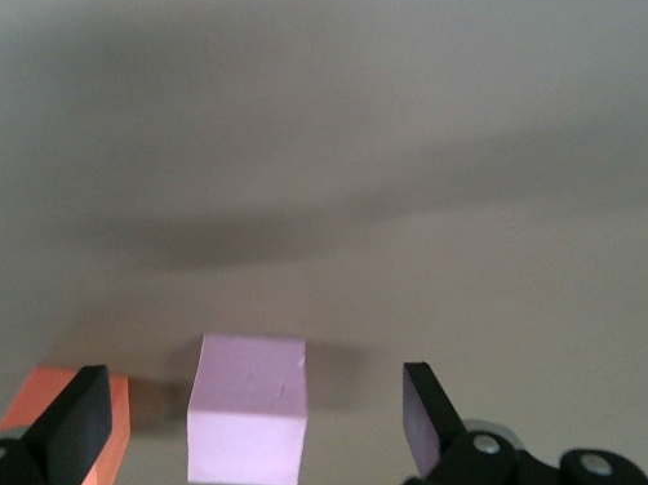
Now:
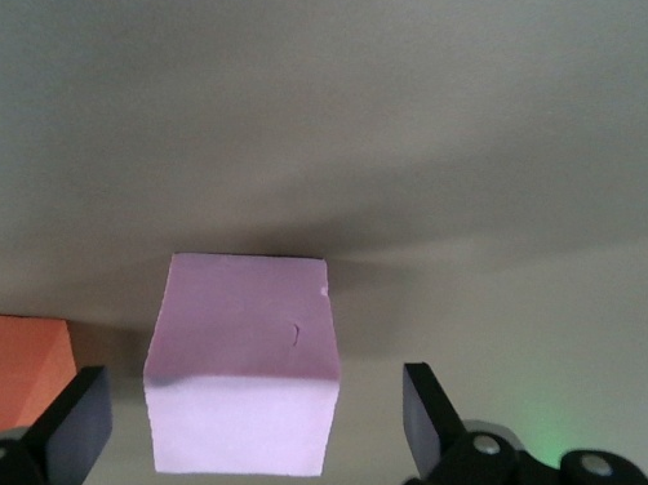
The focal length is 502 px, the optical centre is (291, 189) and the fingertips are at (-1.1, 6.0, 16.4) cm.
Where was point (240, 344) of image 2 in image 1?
[245, 394]
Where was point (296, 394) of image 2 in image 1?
[279, 428]
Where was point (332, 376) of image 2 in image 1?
[302, 416]
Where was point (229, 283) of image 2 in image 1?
[241, 354]
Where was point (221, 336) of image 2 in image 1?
[234, 388]
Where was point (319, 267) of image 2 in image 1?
[300, 345]
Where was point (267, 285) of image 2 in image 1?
[266, 357]
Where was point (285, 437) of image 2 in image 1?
[273, 458]
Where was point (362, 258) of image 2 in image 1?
[330, 339]
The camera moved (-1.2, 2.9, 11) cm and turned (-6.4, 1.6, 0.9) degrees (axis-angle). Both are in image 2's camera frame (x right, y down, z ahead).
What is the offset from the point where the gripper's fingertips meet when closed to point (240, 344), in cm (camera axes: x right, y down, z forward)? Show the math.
In image 1: (245, 394)
Lens distortion: small, but the parallax is too slight for a reliable depth
Estimated depth: about 16.2 cm
Right of the camera = (x - centre x) * depth / focal length = (240 - 291) * 16.2 / 502 = -1.6 cm
Down from the camera = (y - centre y) * depth / focal length = (344 - 189) * 16.2 / 502 = 5.0 cm
From the fingertips = (right, down, depth) - fingertips = (-1.6, 5.0, 16.2) - (-1.1, 6.0, 16.4) = (-0.5, -1.0, -0.2) cm
Between the fingers? yes
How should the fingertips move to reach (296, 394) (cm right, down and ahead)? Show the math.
In image 1: (279, 428)
Lens distortion: small, but the parallax is too slight for a reliable depth
Estimated depth: about 15.3 cm
Right of the camera = (x - centre x) * depth / focal length = (296 - 291) * 15.3 / 502 = 0.2 cm
Down from the camera = (y - centre y) * depth / focal length = (394 - 189) * 15.3 / 502 = 6.2 cm
From the fingertips = (right, down, depth) - fingertips = (0.2, 6.2, 15.3) - (-1.1, 6.0, 16.4) = (1.3, 0.2, -1.1) cm
Between the fingers? yes
